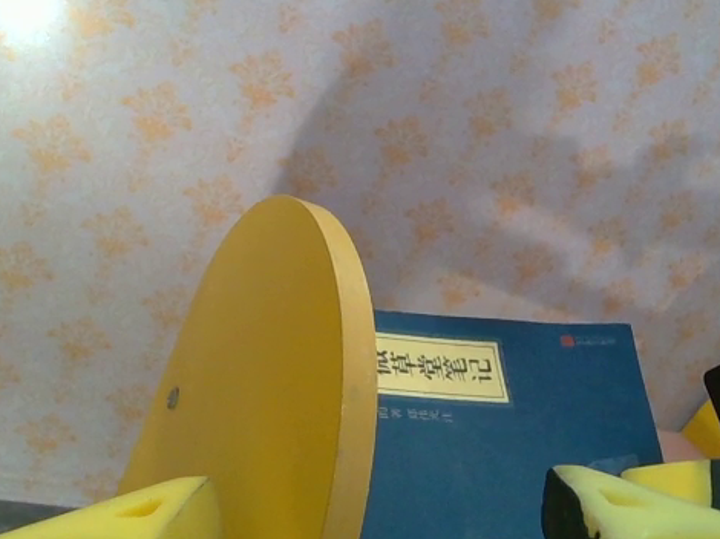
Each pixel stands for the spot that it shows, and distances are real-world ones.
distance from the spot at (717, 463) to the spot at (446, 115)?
409 mm
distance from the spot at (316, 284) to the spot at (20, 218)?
445 mm
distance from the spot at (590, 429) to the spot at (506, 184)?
397 mm
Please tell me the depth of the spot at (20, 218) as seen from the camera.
539 mm
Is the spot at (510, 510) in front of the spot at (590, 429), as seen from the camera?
Yes
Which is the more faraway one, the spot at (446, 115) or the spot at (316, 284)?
The spot at (446, 115)
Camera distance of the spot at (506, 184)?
635 mm
